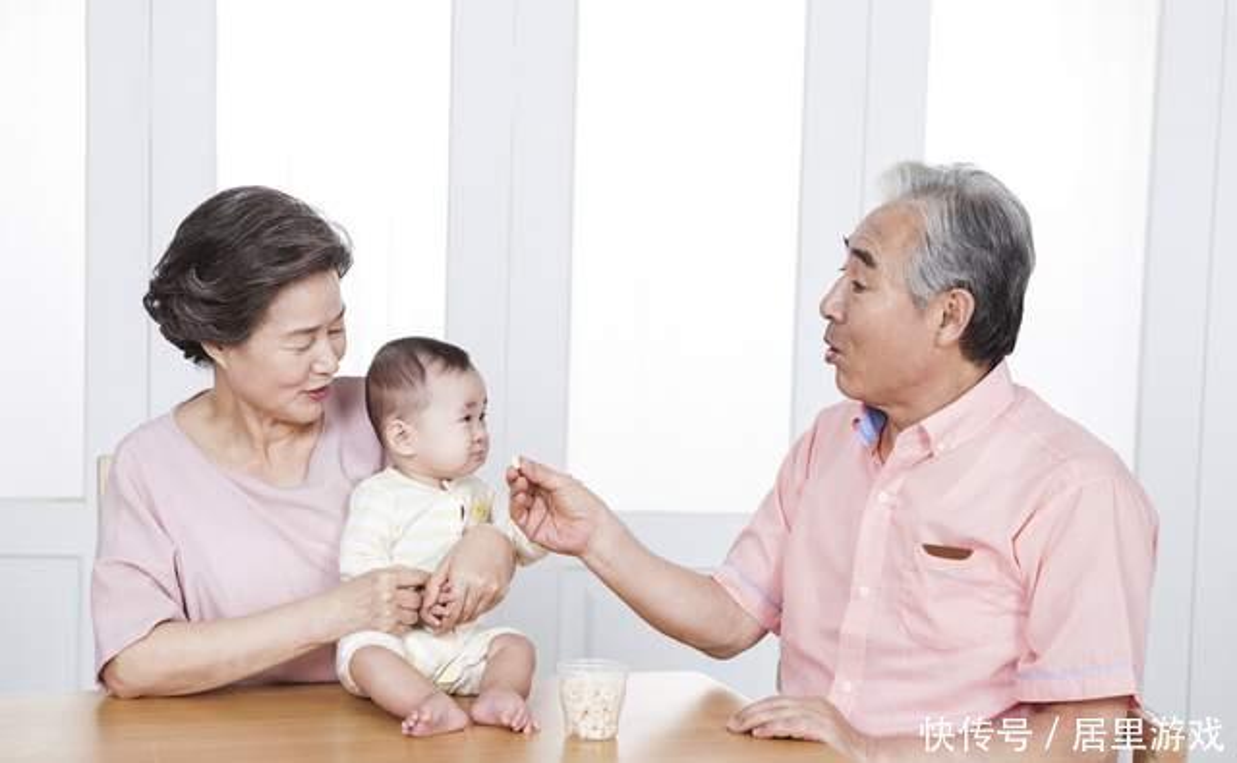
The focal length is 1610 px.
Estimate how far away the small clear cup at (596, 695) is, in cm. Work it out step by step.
Opposite edges: (592, 659), (592, 741)
Real size ~ 9.2 cm
Size in pixels = 741 - 659 = 82 px
Depth = focal length * real size / size in pixels = 1610 * 9.2 / 82 = 180.6 cm
